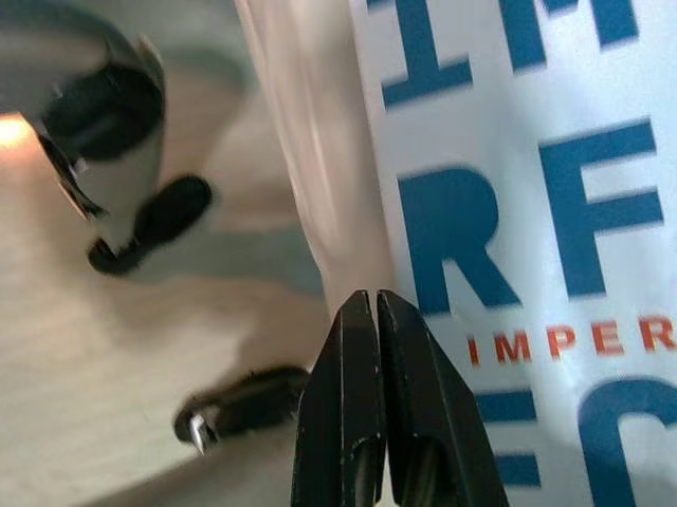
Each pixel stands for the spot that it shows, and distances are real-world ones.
The distance of the point at (404, 351) from the point at (496, 203) is about 44 mm.
The point at (23, 324) appears at a camera distance of 627 mm.
The picture puts the point at (496, 203) at a depth of 101 mm.
Comparing the point at (174, 370) and the point at (404, 351), the more distant object is the point at (174, 370).
From the camera's viewpoint, the farther of the point at (304, 40) and the point at (652, 238) is the point at (304, 40).
The distance between the lens and the point at (354, 329) is 87 mm.
Straight-line distance, the point at (174, 370) to the point at (354, 329): 581 mm.
The direct distance between the point at (652, 238) and the point at (23, 324) works out to 755 mm.
